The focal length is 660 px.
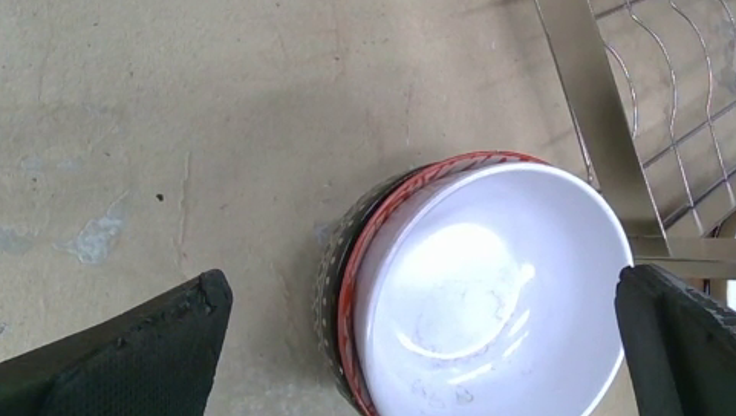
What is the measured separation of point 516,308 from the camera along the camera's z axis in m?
0.278

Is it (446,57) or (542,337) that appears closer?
(542,337)

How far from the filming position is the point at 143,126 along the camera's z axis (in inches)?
10.39

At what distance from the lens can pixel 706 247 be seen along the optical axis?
0.269m

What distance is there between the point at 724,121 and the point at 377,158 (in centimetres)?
29.2

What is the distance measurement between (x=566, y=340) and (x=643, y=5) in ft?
0.832

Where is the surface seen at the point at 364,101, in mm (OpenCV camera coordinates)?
(0, -50, 308)

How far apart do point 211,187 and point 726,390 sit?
21.8 centimetres

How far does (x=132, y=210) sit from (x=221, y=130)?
45mm

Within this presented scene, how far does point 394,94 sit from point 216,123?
0.085 metres

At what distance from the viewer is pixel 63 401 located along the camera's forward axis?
9.5 cm

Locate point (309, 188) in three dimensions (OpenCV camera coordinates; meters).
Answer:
(-0.024, -0.009, 0.296)

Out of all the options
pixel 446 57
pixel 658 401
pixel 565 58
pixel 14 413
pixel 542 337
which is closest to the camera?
pixel 14 413

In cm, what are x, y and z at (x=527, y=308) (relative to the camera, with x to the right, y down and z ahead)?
(6.8, 4.3, 27.6)

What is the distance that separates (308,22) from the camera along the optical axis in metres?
0.295

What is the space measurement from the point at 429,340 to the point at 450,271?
2.9 cm

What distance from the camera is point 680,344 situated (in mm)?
113

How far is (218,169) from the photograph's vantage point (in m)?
0.277

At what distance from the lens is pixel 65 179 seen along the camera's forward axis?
9.91 inches

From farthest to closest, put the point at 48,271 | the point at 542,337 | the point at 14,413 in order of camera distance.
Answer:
1. the point at 542,337
2. the point at 48,271
3. the point at 14,413

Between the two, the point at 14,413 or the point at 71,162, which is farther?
the point at 71,162

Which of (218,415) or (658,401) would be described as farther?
(218,415)

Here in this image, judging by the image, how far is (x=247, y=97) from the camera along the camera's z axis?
28.2 centimetres
